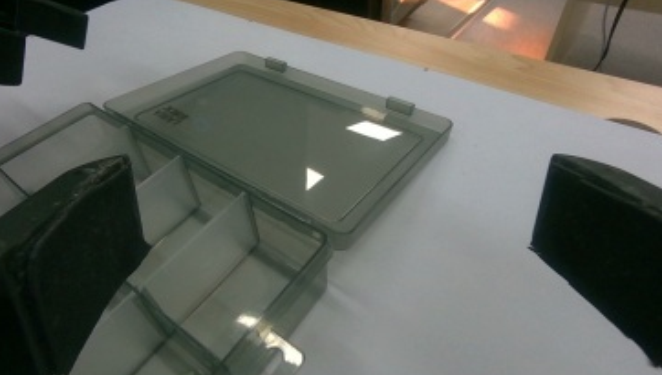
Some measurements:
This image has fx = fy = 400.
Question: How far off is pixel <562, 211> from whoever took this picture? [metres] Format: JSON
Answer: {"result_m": 0.080}

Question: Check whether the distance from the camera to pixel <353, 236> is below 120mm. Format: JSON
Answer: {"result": false}

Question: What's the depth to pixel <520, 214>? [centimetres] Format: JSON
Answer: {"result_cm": 22.8}

